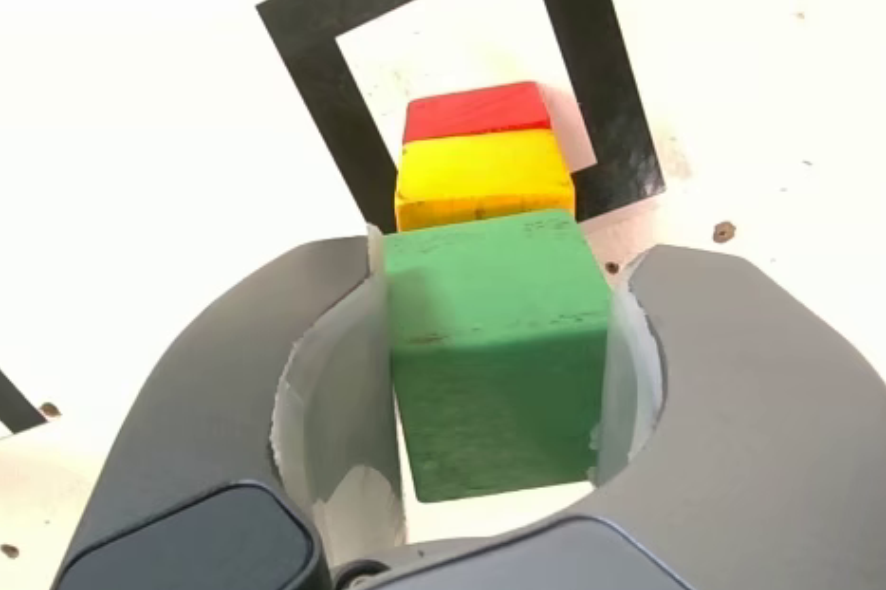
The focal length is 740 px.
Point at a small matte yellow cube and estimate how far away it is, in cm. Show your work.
Location: (473, 177)
Endpoints: (396, 187), (566, 169)
Apparent span = √((566 − 396)² + (187 − 169)²) = 171 px
Real span ≈ 4.0 cm
Depth = focal length × real span ÷ apparent span = 740 × 4.0 ÷ 171 = 17.3 cm
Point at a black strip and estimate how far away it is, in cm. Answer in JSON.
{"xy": [4, 399], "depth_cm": 31.4}
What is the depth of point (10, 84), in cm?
24.0
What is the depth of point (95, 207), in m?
0.261
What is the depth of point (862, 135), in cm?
23.0
